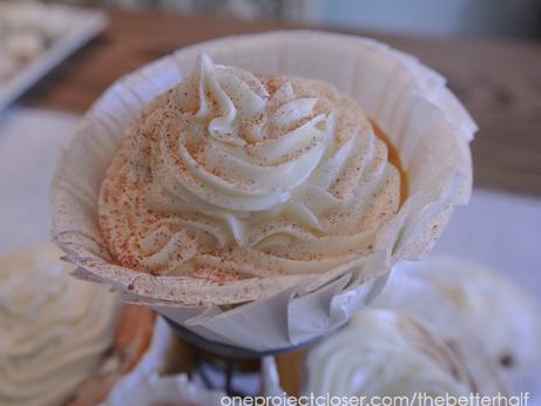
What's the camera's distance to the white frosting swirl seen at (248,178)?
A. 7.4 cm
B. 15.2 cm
B
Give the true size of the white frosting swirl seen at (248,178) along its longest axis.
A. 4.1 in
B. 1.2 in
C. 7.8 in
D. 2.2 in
D
